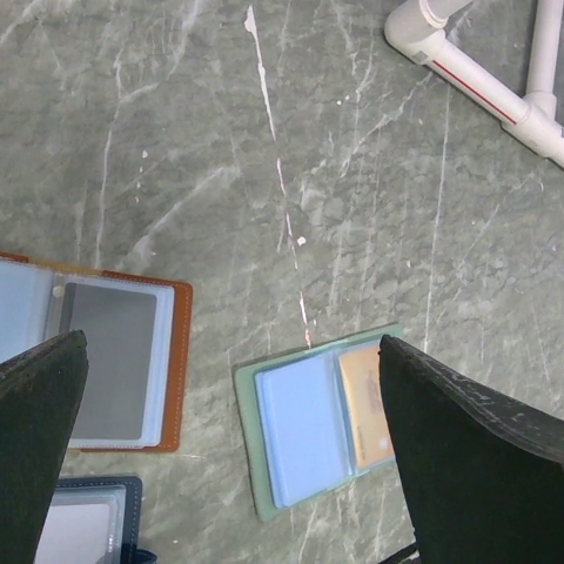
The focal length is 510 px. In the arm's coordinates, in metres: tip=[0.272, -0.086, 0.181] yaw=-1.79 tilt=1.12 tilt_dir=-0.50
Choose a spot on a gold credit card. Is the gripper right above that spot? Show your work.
Gold credit card: at (357, 361)
Going straight down, the gripper lands at: (100, 351)
Gap right in the image: about 0.192 m
Gap up in the image: about -0.003 m
Image right, in the arm's axes = (cos(yaw), sin(yaw)) = (cos(-1.79), sin(-1.79)) = (-0.217, -0.976)
Image up, in the arm's axes = (-sin(yaw), cos(yaw)) = (0.976, -0.217)
Move = gap right * image right + gap up * image up = 0.192 * (-0.217, -0.976) + (-0.003) * (0.976, -0.217) = (-0.045, -0.187) m
Goal = tip + move = (0.272, -0.086) + (-0.045, -0.187) = (0.227, -0.273) m
Distance to move = sqrt((-0.045)^2 + (-0.187)^2) = 0.192 m
Lined up (within 0.02 m)? 0.192 >= 0.02, so no
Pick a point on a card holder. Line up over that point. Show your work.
Card holder: at (313, 434)
Going straight down, the gripper lands at: (100, 351)
Gap right in the image: about 0.151 m
Gap up in the image: about -0.054 m
Image right, in the arm's axes = (cos(yaw), sin(yaw)) = (cos(-1.79), sin(-1.79)) = (-0.217, -0.976)
Image up, in the arm's axes = (-sin(yaw), cos(yaw)) = (0.976, -0.217)
Move = gap right * image right + gap up * image up = 0.151 * (-0.217, -0.976) + (-0.054) * (0.976, -0.217) = (-0.085, -0.136) m
Goal = tip + move = (0.272, -0.086) + (-0.085, -0.136) = (0.187, -0.222) m
Distance to move = sqrt((-0.085)^2 + (-0.136)^2) = 0.160 m
Lined up before moving (within 0.02 m)? 0.160 >= 0.02, so no
